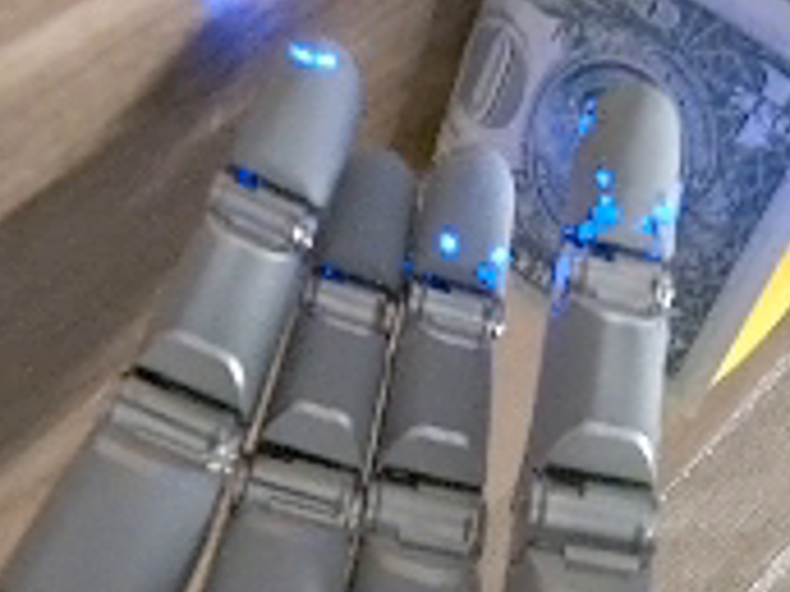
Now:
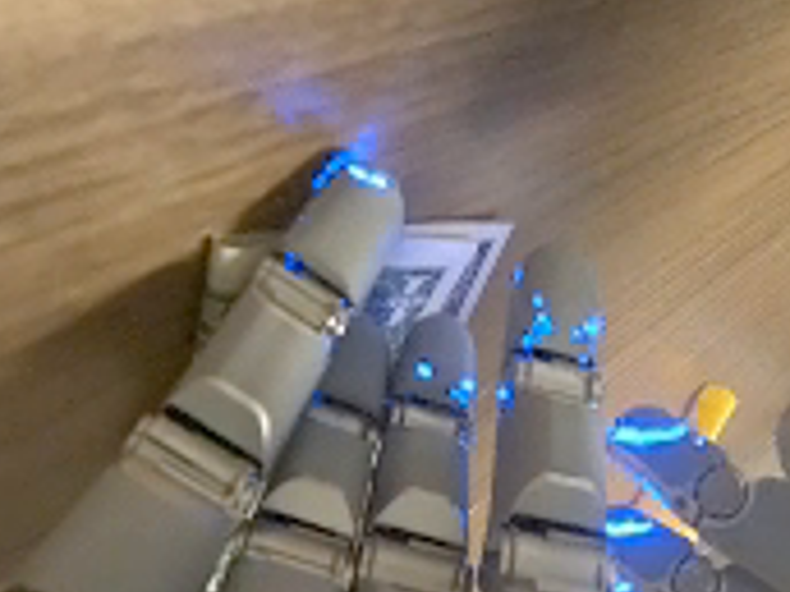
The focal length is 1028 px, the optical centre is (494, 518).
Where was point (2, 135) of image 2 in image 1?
out of view
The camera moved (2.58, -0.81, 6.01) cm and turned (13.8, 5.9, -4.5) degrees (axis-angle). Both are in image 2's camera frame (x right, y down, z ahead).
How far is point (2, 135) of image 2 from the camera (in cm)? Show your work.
Match in image 1: out of view, so can't triangulate
Estimated depth: about 11.3 cm
